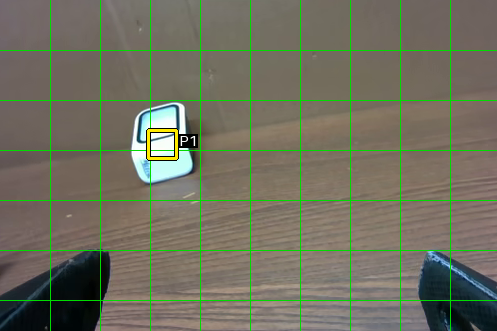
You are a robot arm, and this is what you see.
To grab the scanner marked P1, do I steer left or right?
Left.
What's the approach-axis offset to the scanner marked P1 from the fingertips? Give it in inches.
15.3 inches.
